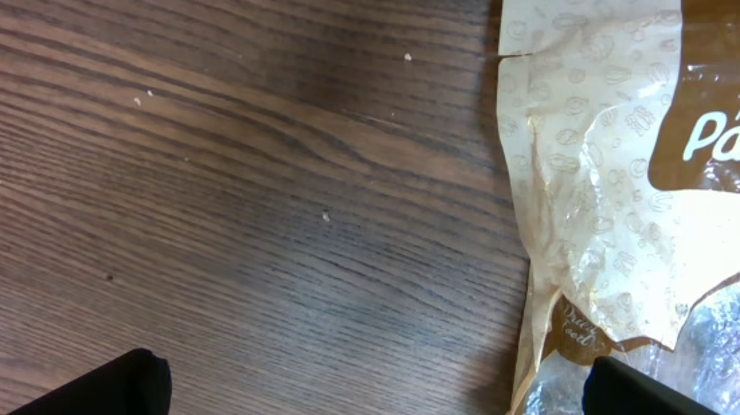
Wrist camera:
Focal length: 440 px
**camera image wise should i go up or down to be aiming at the snack bag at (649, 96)**
Up

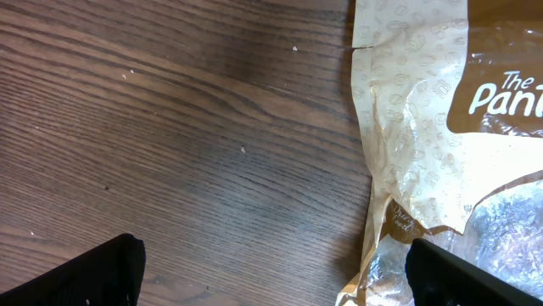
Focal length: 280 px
**camera image wise should i go up or down to be aiming at the snack bag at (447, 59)**
Up

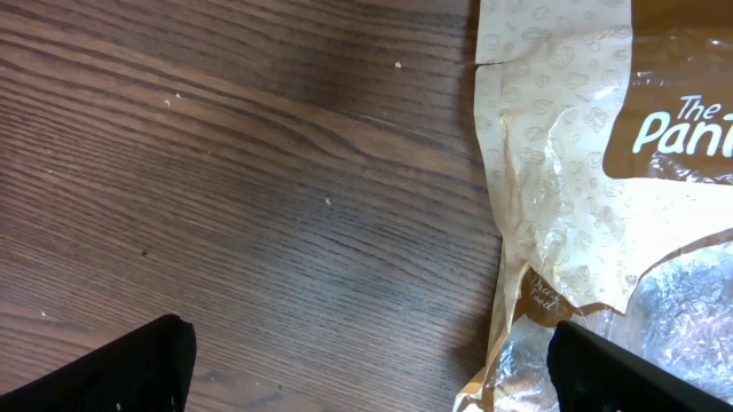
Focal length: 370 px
**camera image wise should i go up or down to be aiming at the snack bag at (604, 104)**
Up

